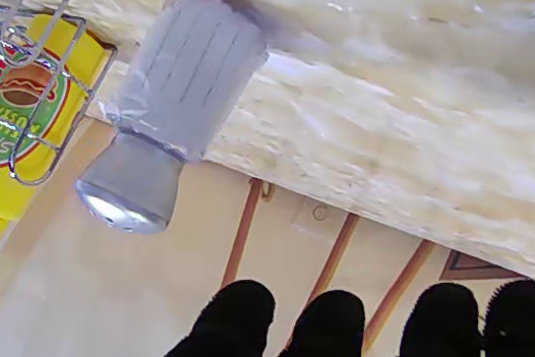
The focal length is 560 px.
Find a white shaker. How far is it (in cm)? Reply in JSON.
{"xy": [187, 78], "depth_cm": 19.7}
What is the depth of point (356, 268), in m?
0.480
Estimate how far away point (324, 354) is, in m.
0.110
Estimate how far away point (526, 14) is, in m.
0.142
